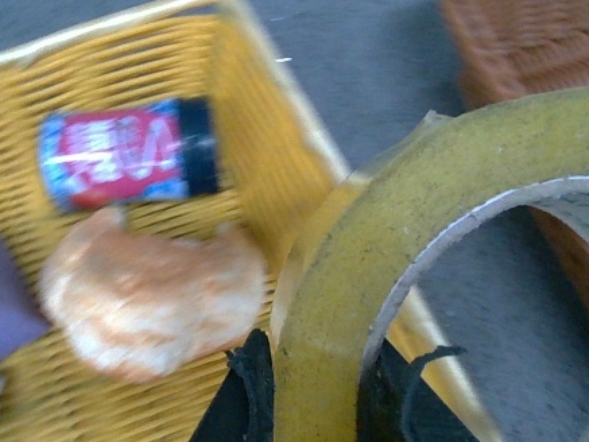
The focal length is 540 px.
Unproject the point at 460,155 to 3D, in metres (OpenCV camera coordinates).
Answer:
(0.027, -0.010, 0.089)

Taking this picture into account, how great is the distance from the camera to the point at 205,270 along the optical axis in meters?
0.219

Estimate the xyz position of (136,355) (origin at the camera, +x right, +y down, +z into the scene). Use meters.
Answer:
(-0.060, 0.051, 0.199)

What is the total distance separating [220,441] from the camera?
69 mm

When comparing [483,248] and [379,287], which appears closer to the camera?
[379,287]

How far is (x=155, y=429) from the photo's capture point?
0.233 m

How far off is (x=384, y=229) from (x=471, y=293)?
0.211 m

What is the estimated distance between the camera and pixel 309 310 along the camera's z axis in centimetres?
8.8

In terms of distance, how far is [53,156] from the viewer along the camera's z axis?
0.745ft

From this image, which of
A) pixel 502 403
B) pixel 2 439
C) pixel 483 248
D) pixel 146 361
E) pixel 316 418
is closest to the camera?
pixel 316 418

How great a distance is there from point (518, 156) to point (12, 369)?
9.17 inches

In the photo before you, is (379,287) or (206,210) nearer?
(379,287)

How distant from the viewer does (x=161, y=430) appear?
0.233m

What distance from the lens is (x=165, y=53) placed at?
0.264 meters

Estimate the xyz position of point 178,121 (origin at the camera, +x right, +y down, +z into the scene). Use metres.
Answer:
(-0.051, -0.043, 0.237)

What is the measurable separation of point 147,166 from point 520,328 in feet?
0.657

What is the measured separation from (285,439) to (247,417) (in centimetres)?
1.7

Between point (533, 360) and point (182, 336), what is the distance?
0.176m

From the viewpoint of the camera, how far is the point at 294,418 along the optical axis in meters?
0.087

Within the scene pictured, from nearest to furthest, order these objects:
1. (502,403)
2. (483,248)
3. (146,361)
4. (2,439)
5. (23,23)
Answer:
(146,361) < (2,439) < (502,403) < (483,248) < (23,23)

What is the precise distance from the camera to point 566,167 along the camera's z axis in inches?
3.59

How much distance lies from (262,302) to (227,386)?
0.150 metres

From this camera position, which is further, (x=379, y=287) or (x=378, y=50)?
(x=378, y=50)
